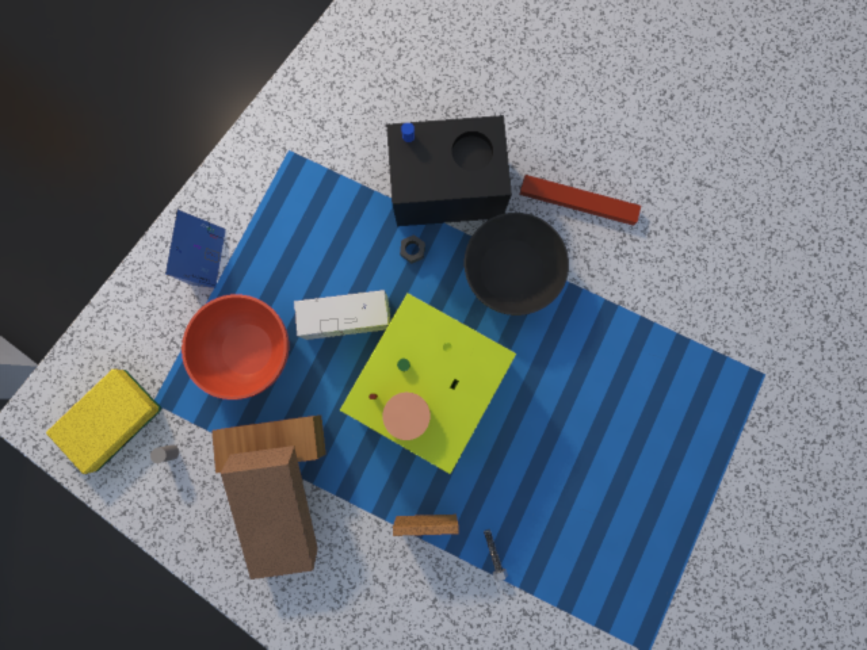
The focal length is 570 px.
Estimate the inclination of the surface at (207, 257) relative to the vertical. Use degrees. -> Approximately 26°.
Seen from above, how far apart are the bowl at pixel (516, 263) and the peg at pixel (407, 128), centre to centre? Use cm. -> Approximately 16.4 cm.
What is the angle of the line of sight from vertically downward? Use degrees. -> Approximately 7°.
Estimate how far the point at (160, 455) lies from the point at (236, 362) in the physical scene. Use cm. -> Approximately 11.8 cm.
